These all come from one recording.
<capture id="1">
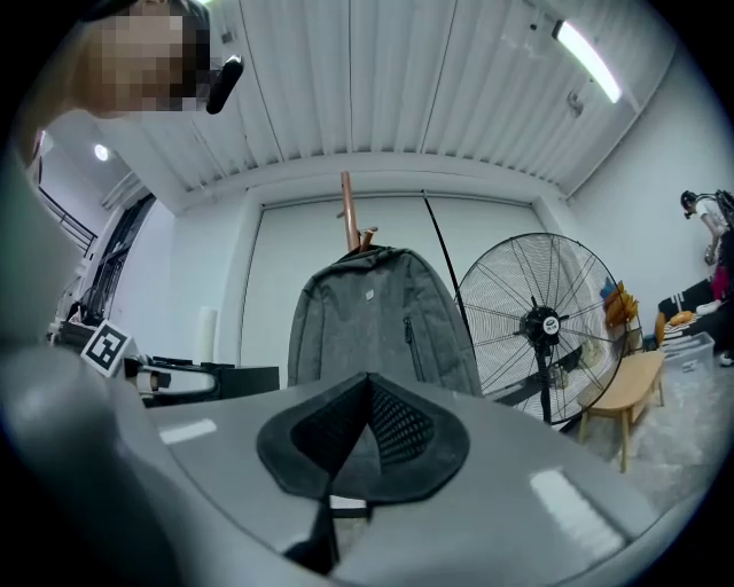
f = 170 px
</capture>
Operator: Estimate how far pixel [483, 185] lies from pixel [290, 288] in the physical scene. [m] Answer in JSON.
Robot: {"result_m": 2.33}
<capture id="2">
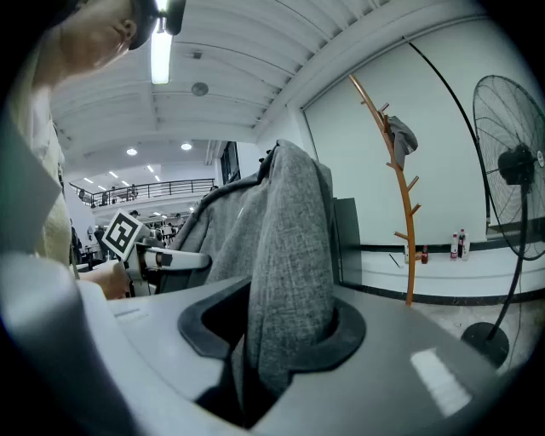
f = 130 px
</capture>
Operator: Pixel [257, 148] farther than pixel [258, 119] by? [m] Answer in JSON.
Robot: {"result_m": 0.44}
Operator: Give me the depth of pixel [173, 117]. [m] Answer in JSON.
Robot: {"result_m": 1.51}
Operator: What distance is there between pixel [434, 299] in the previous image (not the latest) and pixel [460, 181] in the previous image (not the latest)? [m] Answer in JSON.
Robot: {"result_m": 2.01}
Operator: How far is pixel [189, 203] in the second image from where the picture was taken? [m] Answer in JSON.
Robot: {"result_m": 5.64}
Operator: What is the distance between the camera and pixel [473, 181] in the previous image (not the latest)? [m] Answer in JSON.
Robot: {"result_m": 1.60}
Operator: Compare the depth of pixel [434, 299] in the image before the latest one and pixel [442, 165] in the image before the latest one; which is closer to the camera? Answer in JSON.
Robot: {"result": "pixel [434, 299] in the image before the latest one"}
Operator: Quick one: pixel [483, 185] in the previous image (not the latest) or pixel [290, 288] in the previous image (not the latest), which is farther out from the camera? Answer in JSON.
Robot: {"result": "pixel [483, 185] in the previous image (not the latest)"}
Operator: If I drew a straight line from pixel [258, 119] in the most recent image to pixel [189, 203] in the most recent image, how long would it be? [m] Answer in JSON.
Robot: {"result_m": 5.38}
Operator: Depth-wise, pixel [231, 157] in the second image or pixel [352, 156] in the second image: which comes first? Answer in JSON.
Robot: {"result": "pixel [352, 156] in the second image"}
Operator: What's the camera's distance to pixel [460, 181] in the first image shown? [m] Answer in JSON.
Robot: {"result_m": 1.60}
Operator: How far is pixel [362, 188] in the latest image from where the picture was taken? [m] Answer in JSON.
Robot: {"result_m": 1.22}
